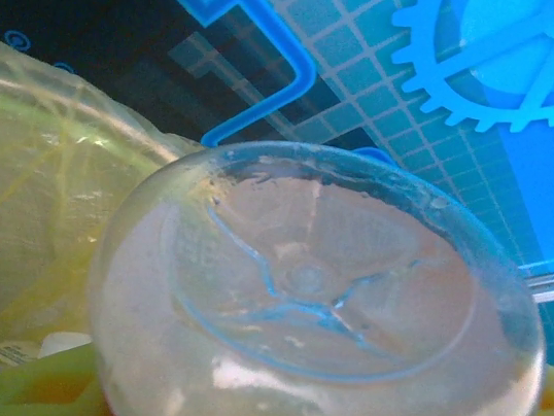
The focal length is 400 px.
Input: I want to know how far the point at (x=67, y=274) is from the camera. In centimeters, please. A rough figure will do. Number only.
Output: 23
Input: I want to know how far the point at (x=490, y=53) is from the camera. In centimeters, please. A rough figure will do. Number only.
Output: 33
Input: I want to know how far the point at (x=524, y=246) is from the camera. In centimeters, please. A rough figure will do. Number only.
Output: 65
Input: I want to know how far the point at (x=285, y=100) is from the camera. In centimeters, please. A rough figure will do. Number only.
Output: 37
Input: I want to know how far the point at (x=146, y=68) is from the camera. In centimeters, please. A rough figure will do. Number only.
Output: 33
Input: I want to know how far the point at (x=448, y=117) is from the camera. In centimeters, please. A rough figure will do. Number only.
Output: 39
